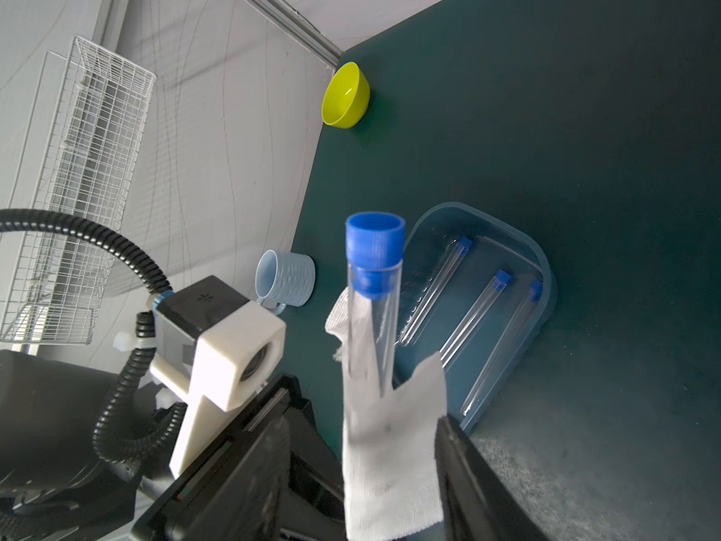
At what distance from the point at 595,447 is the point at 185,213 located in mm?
681

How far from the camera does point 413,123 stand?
1.618 ft

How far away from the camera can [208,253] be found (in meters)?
0.63

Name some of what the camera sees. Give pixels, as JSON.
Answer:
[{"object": "cloth", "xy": [392, 445]}]

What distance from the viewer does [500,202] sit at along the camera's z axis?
0.36 m

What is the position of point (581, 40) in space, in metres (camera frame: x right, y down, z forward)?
(0.242, -0.235, 0.331)

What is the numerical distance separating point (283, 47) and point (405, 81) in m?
0.30

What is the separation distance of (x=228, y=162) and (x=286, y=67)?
0.768 feet

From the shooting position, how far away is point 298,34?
24.93 inches

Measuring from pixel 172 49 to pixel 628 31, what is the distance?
2.155 ft

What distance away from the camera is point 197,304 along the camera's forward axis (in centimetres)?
12.8

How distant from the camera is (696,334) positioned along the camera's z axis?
23.2 cm

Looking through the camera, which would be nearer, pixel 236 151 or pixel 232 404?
pixel 232 404

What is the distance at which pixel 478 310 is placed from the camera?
1.159ft

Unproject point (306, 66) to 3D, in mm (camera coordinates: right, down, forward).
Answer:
(-123, -429, 673)

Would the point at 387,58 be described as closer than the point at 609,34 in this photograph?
No

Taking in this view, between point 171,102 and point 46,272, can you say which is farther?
point 171,102

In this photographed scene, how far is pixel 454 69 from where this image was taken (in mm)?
455
